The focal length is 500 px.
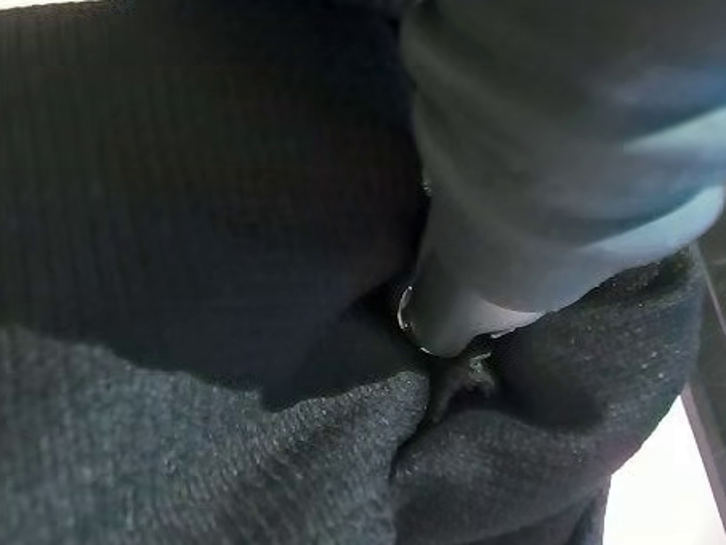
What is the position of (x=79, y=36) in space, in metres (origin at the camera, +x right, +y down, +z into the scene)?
(-0.043, -0.036, 0.074)

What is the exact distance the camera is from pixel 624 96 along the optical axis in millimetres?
48

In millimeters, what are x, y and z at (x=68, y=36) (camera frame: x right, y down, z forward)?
(-45, -36, 73)

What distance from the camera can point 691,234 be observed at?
0.223ft

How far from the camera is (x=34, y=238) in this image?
69mm

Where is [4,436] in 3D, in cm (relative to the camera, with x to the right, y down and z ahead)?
(-4.7, 2.2, 6.2)

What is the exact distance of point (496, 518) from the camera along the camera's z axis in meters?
0.089

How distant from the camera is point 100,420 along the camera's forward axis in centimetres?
6.9

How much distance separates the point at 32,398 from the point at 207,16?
63 millimetres

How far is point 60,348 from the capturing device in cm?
7.0

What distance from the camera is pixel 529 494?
0.288ft

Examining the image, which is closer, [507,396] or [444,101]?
[444,101]

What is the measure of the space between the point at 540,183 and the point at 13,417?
7.5 cm

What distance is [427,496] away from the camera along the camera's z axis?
0.089 m

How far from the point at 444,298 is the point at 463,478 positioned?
0.033 m

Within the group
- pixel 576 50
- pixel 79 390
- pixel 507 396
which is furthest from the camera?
pixel 507 396

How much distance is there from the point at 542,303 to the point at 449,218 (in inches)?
0.75

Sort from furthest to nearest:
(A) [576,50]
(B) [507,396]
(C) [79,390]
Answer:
(B) [507,396]
(C) [79,390]
(A) [576,50]

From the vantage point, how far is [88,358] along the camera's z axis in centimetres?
7.1

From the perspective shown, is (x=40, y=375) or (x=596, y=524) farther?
(x=596, y=524)

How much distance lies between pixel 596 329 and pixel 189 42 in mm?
80

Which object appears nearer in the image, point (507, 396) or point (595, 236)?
point (595, 236)
